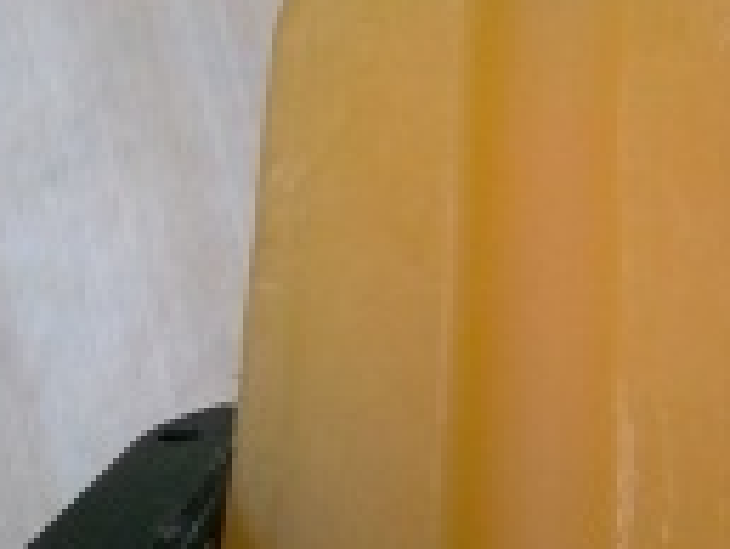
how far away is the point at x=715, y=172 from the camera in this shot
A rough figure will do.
7 centimetres
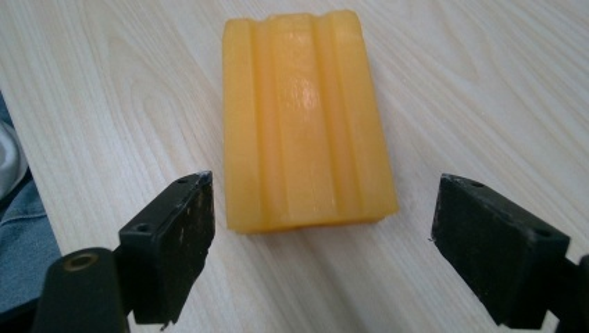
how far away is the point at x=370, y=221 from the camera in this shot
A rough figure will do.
14 centimetres
